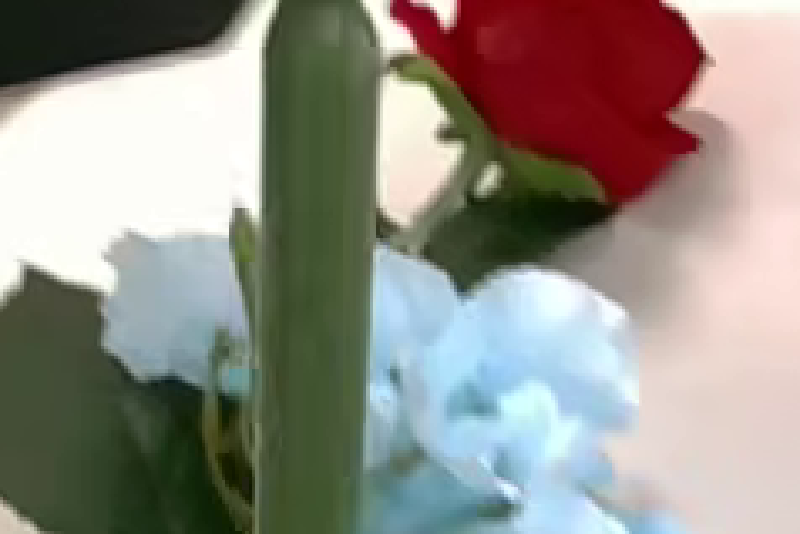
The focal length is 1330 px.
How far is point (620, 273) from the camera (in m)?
0.36
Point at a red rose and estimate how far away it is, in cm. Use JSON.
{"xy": [576, 38], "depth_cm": 34.6}
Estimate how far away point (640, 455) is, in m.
0.32
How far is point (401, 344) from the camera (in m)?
0.27
